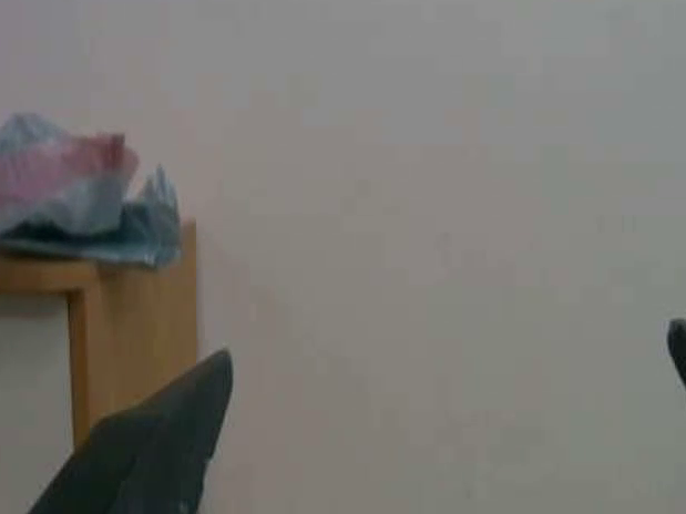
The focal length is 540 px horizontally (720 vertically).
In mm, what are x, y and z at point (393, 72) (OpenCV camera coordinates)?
(74, -194, 769)

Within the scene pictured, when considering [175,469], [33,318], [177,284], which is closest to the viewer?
[175,469]

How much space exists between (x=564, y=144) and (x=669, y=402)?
15.05 inches

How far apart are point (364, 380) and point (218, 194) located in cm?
29.7

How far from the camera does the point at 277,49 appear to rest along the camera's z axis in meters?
0.768

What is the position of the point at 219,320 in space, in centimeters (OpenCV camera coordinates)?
(-17.8, 7.1, 82.2)

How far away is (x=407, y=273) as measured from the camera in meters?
0.811

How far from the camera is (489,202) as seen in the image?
79.3 centimetres

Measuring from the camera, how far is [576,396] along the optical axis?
2.749 ft

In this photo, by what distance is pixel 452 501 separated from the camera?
86.8 cm

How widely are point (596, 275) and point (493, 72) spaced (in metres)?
0.288

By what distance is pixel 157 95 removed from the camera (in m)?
0.779

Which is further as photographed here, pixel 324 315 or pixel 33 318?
pixel 324 315

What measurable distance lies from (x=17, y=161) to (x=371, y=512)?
2.119 feet

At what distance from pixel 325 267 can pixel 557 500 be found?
49.4 centimetres

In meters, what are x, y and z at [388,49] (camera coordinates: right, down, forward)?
(0.066, -0.217, 0.765)

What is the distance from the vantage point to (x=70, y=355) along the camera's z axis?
0.468 m

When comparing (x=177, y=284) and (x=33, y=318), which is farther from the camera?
(x=177, y=284)

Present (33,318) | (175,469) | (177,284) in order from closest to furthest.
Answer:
(175,469) → (33,318) → (177,284)

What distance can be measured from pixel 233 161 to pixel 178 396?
702 mm

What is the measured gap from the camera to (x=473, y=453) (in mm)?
854

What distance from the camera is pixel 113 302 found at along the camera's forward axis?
0.515 metres

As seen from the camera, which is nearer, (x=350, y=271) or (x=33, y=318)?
(x=33, y=318)
